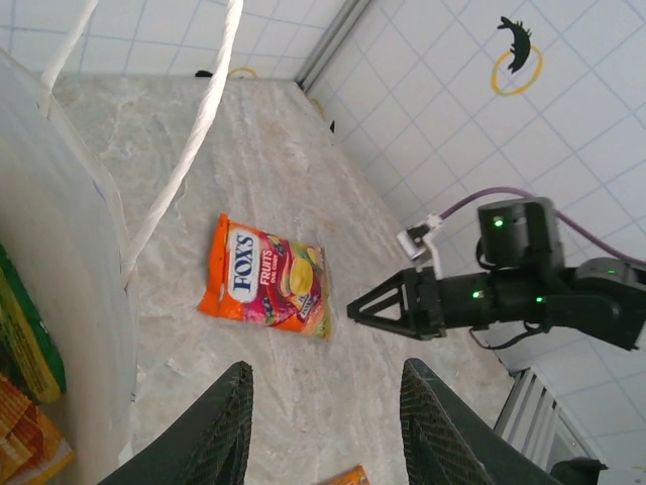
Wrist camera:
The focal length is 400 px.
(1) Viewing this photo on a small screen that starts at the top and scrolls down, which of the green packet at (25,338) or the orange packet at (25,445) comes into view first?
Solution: the green packet
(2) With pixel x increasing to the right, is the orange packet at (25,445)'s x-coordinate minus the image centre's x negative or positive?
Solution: negative
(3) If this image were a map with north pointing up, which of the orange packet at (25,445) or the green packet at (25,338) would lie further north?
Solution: the green packet
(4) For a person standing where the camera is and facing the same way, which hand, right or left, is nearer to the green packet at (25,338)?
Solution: left
